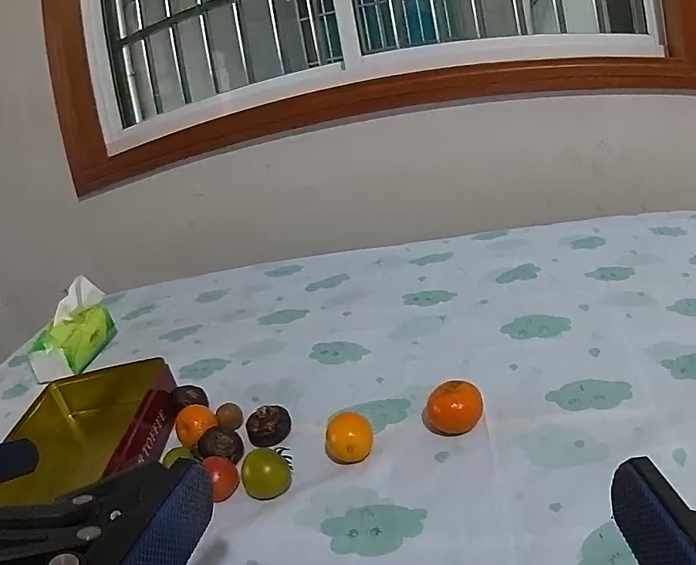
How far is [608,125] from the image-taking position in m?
0.811

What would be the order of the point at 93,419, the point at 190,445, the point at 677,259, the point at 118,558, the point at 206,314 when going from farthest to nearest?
the point at 206,314 > the point at 677,259 > the point at 93,419 > the point at 190,445 > the point at 118,558

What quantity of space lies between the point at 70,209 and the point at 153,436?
3.328ft

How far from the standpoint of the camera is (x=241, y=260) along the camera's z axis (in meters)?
1.080

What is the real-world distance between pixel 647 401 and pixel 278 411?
0.983 ft

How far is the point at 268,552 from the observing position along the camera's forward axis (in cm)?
26.9

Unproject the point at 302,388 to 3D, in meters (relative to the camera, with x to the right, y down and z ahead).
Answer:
(-0.044, 0.100, 0.445)

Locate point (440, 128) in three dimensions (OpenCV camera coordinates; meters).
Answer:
(0.175, -0.305, 0.891)

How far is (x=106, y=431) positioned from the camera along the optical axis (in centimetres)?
44.4

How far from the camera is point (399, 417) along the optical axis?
37.3cm

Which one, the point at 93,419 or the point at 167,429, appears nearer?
the point at 167,429

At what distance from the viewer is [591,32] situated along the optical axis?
0.922 m

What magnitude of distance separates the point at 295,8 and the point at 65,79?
2.031ft

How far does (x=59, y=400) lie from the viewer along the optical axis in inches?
18.70

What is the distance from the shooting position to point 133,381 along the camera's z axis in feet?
1.556

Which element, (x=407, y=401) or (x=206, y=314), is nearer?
(x=407, y=401)

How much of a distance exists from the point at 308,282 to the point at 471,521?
49.7cm
